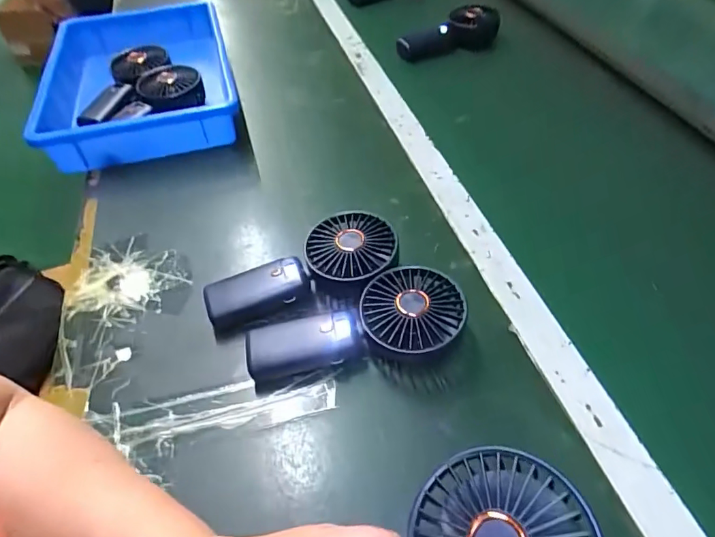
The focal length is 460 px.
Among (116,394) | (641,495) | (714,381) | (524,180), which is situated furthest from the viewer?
(714,381)

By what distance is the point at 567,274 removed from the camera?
130.6 centimetres

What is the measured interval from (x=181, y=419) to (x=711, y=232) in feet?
4.864

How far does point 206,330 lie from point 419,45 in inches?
24.24

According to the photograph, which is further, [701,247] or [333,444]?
[701,247]

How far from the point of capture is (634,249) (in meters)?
1.270

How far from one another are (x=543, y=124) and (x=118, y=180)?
35.03 inches

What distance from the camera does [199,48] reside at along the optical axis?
0.788 metres

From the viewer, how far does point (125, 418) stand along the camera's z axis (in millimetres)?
365

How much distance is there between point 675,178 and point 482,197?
0.636 m

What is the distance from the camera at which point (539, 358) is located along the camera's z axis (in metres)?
0.397

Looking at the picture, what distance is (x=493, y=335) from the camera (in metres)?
0.410

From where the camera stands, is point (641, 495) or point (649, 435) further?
point (649, 435)

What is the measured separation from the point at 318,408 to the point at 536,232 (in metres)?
1.040

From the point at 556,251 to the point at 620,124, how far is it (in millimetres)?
392

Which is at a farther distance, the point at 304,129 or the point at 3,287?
the point at 304,129

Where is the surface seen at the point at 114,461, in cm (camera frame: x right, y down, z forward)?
(-16.1, 12.8, 30.5)

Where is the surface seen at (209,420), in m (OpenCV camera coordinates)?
(-0.117, 0.120, 0.363)

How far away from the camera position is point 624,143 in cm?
122.4

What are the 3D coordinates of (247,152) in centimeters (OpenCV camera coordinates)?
(-14.4, -15.1, 59.9)

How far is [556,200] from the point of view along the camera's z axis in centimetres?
119.6

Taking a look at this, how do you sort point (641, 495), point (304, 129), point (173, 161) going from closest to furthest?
point (641, 495)
point (173, 161)
point (304, 129)

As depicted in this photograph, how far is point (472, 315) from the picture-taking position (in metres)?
0.422
